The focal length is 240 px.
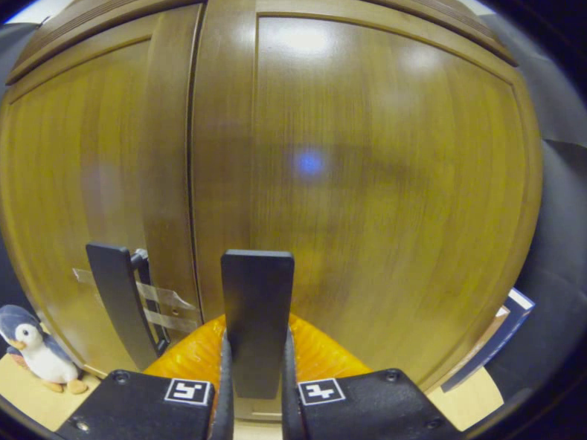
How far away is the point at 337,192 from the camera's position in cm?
13.4

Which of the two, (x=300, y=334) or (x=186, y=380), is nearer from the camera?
(x=186, y=380)

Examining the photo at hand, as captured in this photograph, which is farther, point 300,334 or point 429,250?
point 429,250

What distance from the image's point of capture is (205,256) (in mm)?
142

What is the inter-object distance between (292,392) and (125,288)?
0.101m

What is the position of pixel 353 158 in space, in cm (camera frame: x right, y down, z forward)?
(3.5, -3.9, 12.8)

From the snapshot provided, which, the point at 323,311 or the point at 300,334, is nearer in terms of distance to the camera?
the point at 300,334

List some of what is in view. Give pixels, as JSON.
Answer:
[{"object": "penguin", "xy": [36, 349]}]

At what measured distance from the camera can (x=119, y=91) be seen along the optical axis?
9.5cm

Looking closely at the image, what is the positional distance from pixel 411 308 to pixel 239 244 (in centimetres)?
14.7

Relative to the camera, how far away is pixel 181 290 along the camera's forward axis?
14.8 centimetres

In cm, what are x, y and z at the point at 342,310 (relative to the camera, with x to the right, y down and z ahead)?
(3.7, 7.3, 15.7)

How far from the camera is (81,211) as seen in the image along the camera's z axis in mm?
117

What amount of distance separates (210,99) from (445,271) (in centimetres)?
20.4

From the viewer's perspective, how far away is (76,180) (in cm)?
11.0

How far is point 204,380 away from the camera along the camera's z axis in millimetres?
61

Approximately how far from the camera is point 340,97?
10.9 cm

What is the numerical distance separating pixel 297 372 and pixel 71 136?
0.672ft
